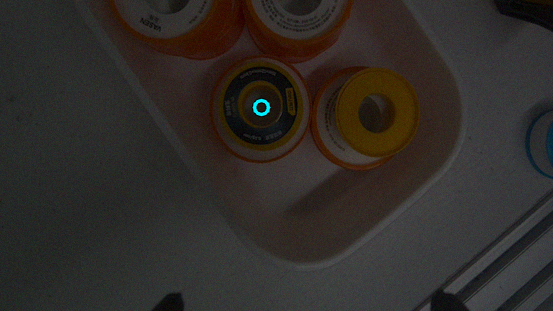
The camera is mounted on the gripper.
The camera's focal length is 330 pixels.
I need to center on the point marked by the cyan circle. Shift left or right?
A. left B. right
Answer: A.
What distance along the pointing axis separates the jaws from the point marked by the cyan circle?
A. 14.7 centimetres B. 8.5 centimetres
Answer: A.
